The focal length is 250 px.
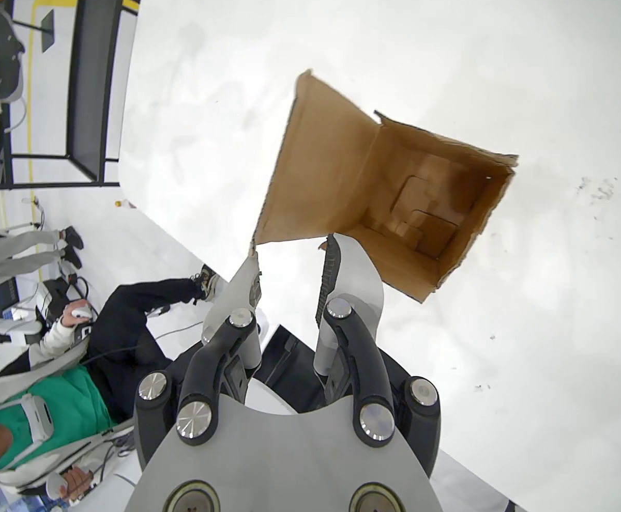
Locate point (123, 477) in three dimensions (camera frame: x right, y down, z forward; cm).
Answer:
(-20.6, 24.5, 24.6)

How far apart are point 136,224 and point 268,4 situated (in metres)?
1.757

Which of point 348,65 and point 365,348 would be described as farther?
point 348,65

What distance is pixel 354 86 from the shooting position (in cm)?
23.3

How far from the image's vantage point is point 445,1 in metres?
0.185

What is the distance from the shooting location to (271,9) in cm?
24.4

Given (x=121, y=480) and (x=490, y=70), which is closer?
(x=490, y=70)

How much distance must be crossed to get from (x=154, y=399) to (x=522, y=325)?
0.276 metres

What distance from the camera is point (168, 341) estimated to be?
1.444 metres

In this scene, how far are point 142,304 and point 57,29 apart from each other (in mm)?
2429

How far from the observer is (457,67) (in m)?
0.195

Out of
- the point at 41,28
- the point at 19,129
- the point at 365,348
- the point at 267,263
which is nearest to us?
the point at 365,348

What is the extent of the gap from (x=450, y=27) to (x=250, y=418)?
29.0 centimetres

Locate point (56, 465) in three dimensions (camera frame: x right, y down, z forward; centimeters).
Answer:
(-76.1, 63.3, 63.1)

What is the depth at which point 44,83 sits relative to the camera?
1.785 metres

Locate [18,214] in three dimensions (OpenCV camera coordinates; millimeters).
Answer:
(-2999, -424, 2193)

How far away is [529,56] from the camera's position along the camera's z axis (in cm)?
17.3

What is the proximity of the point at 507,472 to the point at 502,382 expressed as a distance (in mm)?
108

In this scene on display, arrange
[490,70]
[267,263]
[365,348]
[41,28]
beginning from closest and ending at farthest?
1. [365,348]
2. [490,70]
3. [267,263]
4. [41,28]

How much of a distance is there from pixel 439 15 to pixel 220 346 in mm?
287

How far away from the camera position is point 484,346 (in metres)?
0.236

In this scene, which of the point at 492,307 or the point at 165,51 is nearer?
the point at 492,307

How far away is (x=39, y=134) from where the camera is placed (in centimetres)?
197.3
